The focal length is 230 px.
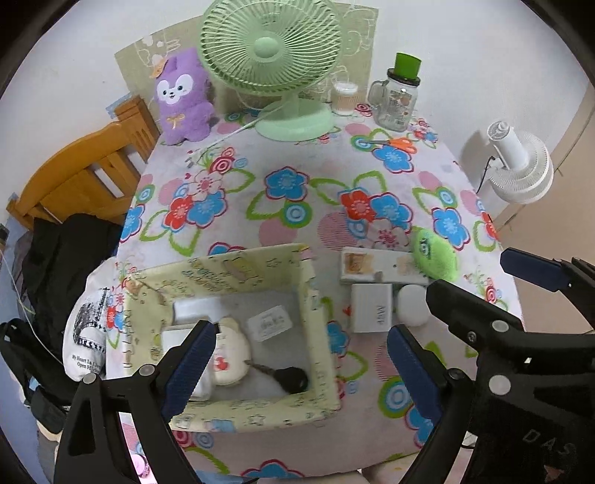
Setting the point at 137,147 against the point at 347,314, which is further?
the point at 137,147

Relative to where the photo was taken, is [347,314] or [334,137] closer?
[347,314]

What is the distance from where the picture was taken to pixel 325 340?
0.573ft

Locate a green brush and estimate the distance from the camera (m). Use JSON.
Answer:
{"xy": [437, 253], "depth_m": 0.283}

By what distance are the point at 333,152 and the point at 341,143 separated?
3.5 cm

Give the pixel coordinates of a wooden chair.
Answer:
(86, 171)

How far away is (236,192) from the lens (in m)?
0.36

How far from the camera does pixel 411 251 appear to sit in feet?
1.01

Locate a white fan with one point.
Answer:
[521, 164]

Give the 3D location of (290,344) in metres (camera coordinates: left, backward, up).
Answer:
(0.011, -0.255, -0.099)

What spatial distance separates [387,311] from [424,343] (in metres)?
0.08

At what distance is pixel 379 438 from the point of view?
0.675 ft

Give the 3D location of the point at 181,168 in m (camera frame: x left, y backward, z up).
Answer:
(0.243, -0.396, 0.188)

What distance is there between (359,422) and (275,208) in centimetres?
32.0

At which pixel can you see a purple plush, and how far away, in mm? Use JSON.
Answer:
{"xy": [182, 97], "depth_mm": 337}

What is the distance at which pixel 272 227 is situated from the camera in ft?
1.08

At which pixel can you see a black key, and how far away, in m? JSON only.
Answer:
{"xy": [290, 377], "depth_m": 0.234}

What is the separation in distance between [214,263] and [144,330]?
4.59 inches

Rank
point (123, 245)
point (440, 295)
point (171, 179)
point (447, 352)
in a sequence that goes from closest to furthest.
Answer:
point (440, 295)
point (447, 352)
point (123, 245)
point (171, 179)

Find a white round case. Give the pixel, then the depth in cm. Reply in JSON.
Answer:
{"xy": [411, 305], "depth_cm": 26.0}

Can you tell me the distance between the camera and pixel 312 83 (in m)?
0.29

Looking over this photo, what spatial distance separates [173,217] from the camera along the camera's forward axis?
345 millimetres

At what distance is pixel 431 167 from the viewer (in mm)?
385
